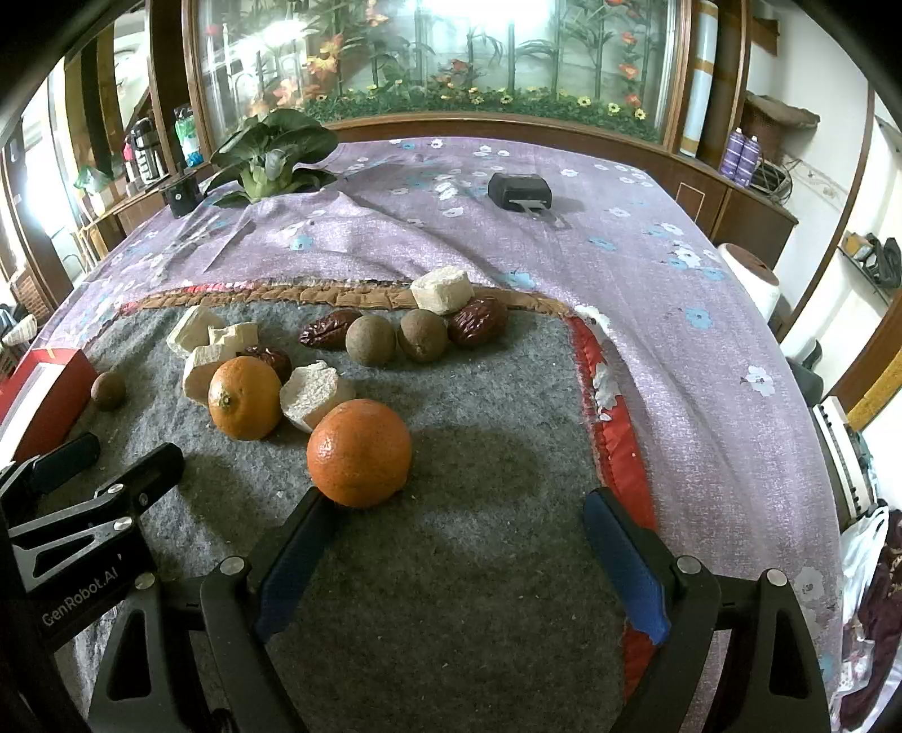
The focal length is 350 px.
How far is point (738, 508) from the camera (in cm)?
10.9
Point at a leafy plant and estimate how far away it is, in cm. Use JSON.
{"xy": [261, 156], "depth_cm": 26.1}
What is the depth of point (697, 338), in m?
0.17
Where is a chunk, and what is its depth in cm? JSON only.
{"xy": [443, 291], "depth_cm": 14.7}
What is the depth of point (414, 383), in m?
0.15
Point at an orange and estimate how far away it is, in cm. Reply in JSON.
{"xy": [358, 449], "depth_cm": 9.7}
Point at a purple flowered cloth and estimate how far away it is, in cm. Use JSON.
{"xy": [737, 474], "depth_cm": 11.9}
